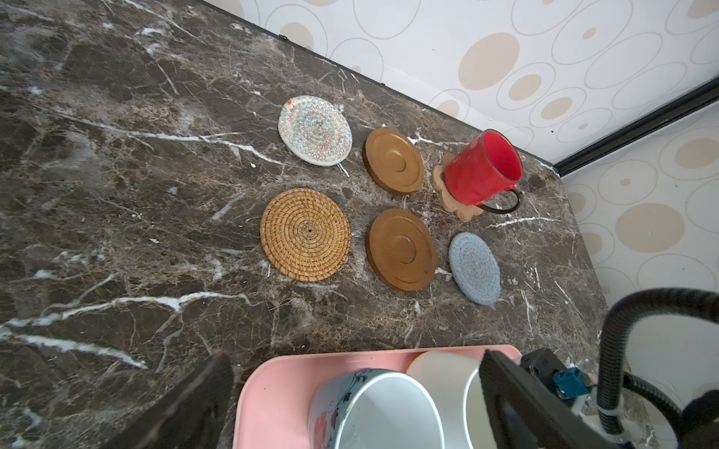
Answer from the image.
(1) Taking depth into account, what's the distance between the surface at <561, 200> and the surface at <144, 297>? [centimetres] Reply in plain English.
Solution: The surface at <561, 200> and the surface at <144, 297> are 81 centimetres apart.
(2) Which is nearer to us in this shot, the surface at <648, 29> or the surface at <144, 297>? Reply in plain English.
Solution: Out of the surface at <648, 29> and the surface at <144, 297>, closest to the camera is the surface at <144, 297>.
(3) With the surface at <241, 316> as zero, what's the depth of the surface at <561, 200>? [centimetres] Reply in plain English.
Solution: The camera's distance to the surface at <561, 200> is greater than its distance to the surface at <241, 316> by 39 centimetres.
